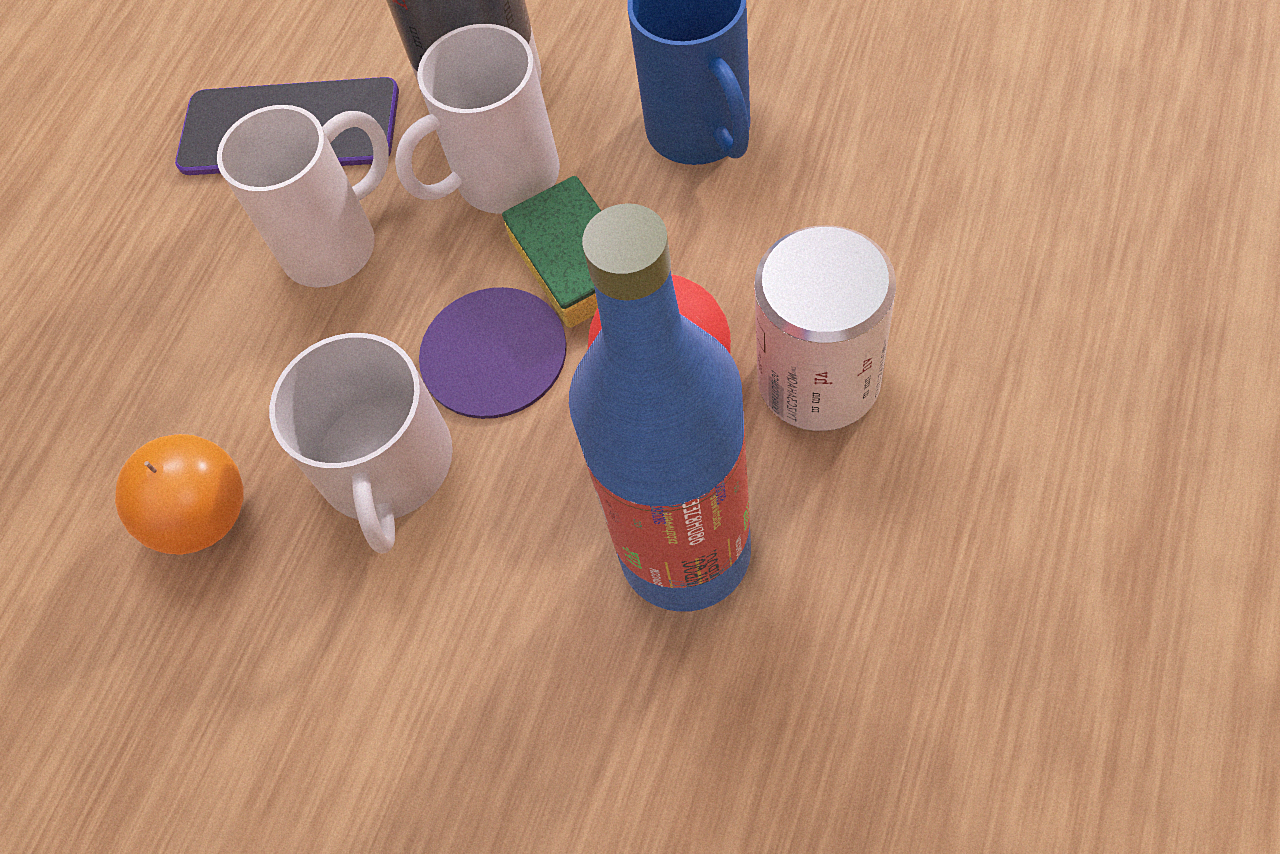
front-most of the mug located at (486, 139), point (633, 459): point (633, 459)
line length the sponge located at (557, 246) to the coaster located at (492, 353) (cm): 7.9
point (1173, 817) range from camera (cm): 59.9
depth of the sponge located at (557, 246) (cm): 76.0
